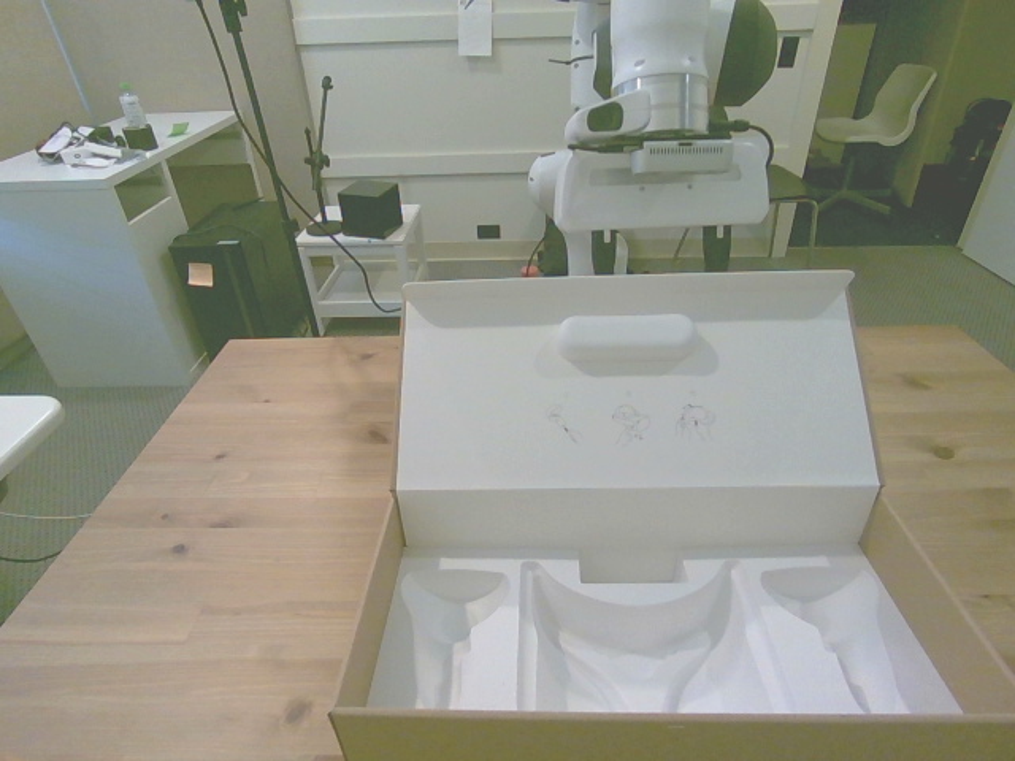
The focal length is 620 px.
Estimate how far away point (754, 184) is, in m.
0.574
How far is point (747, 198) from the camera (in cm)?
57.6
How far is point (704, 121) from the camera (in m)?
0.549
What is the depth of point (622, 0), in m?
0.538
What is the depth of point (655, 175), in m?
0.571
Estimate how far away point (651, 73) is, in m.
0.532
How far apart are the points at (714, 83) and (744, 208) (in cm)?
14.2
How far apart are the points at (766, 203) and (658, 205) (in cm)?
10.1
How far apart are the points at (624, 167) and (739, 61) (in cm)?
16.7
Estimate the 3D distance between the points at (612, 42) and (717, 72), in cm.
12.1
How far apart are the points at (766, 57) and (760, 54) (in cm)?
1.1
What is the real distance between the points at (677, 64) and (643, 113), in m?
0.048
